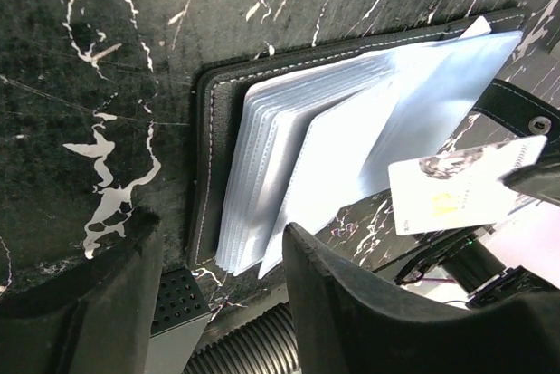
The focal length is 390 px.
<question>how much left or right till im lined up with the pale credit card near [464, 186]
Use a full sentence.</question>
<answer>Measured left/right from the fingertips, the pale credit card near [464, 186] sits 10.9 cm right.</answer>
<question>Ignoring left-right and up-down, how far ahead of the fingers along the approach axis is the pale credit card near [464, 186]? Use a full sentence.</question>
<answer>The forward distance from the fingertips along the approach axis to the pale credit card near [464, 186] is 2.6 cm.</answer>
